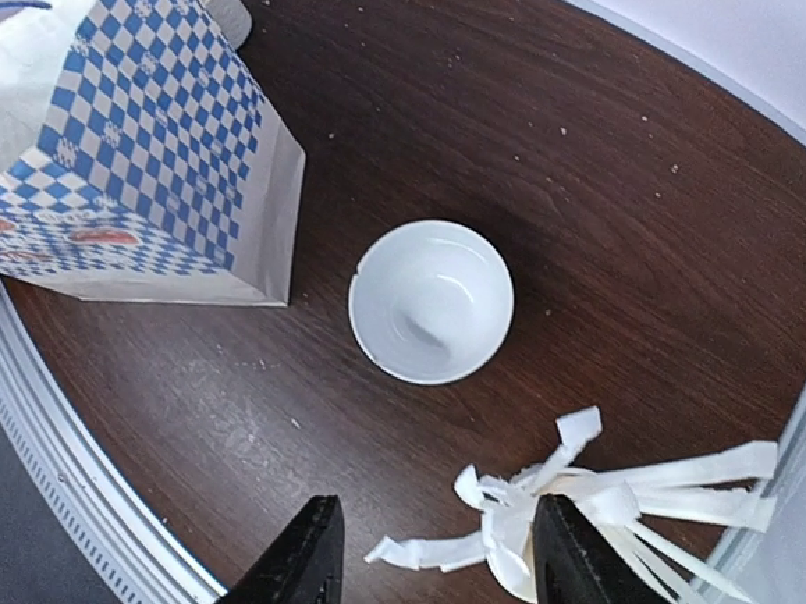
How far left or right of the fingertips is the white bowl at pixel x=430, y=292? I need it in centimetres.
From here, 0.2 centimeters to the left.

Teleop check — nudging the hand 57 centimeters forward, would it still be short of the white bowl? Reply YES or NO.
NO

